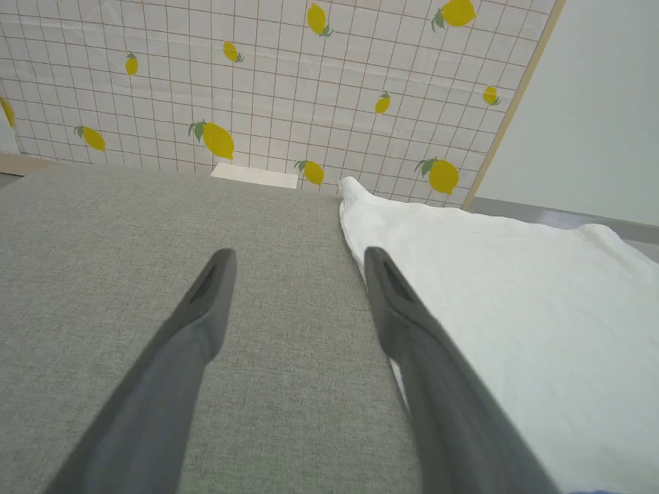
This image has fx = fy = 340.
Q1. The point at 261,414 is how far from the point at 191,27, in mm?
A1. 803 mm.

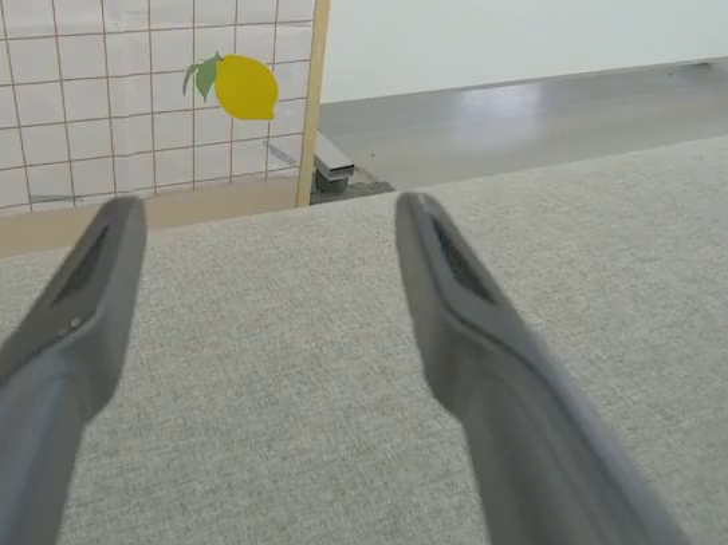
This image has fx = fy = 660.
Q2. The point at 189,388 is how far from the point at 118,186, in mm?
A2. 623 mm.

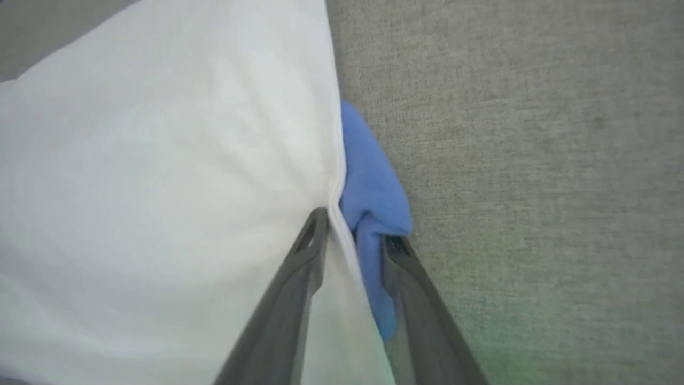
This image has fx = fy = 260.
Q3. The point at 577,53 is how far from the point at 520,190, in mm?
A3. 51 mm.

